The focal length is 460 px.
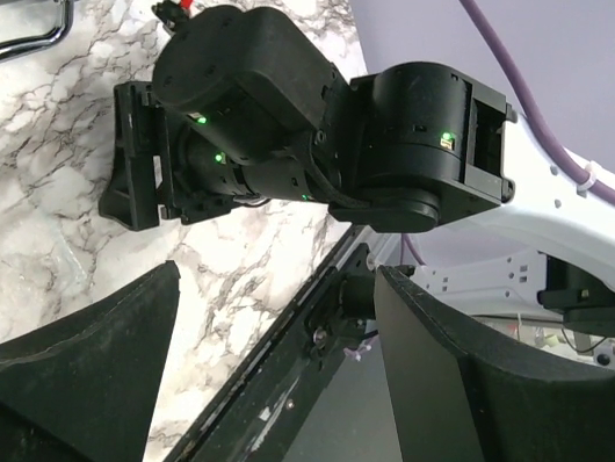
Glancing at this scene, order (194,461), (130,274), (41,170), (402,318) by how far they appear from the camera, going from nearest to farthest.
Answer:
(402,318)
(41,170)
(130,274)
(194,461)

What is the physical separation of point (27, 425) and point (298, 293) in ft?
1.79

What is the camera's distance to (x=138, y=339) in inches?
4.35

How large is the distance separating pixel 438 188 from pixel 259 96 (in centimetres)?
9.6

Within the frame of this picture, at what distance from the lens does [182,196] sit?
31.4 cm

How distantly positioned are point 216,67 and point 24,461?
167mm

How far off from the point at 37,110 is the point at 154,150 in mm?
106

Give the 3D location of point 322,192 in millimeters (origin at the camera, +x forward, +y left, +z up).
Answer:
(258, -8, 22)

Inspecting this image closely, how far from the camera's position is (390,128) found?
0.741 feet

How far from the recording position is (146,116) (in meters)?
0.30

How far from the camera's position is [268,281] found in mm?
555

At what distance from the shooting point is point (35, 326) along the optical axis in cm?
33.0

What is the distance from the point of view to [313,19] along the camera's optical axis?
63.9cm

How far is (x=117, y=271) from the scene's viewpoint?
1.269 ft

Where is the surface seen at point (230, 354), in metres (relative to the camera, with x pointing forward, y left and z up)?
(0.499, 0.085, -0.135)

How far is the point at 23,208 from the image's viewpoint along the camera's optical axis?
0.32m

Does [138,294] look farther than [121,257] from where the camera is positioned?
No

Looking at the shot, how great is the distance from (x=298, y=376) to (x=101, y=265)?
1.051 ft

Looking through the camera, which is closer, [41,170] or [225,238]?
[41,170]

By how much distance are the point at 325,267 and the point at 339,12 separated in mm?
396

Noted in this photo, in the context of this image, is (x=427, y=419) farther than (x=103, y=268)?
No

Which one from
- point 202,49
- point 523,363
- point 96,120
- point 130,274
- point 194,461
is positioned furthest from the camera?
point 194,461

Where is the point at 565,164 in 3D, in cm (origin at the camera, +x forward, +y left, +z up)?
(25.4, -14.3, 3.7)
